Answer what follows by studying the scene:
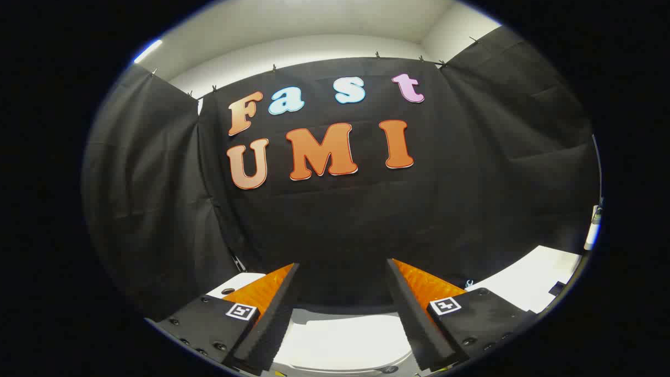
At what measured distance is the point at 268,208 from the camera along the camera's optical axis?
1069 mm

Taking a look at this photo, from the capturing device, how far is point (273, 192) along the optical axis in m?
1.056

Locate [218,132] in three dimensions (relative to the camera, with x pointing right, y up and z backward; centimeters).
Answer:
(-87.7, 48.1, -108.5)

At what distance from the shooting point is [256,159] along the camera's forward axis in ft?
3.456

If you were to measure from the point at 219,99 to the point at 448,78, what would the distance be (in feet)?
6.206

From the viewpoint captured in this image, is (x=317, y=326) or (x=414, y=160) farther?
(x=414, y=160)

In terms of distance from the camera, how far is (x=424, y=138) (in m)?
1.006

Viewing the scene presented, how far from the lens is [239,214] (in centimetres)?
111.2

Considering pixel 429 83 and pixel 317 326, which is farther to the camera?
pixel 429 83

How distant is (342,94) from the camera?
3.378 feet

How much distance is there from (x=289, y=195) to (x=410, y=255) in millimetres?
864

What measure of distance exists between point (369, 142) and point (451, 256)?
40.36 inches

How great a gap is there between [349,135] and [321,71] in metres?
0.653

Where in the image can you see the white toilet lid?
(342, 337)

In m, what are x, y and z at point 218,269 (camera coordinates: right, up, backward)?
(-0.785, -0.609, -0.901)

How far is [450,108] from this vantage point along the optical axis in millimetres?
980

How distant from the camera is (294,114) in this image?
103.8 cm

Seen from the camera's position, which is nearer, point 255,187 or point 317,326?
point 317,326
